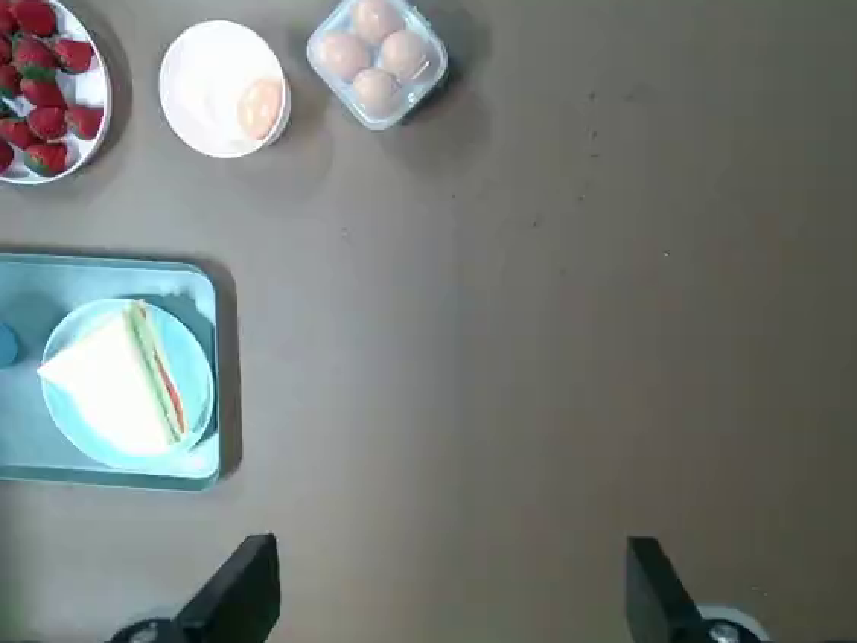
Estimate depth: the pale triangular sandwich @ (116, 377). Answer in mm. 578 mm
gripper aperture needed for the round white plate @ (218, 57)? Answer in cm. 12.0 cm
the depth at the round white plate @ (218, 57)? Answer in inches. 21.6 in
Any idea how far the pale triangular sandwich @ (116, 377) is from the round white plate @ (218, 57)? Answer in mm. 325 mm
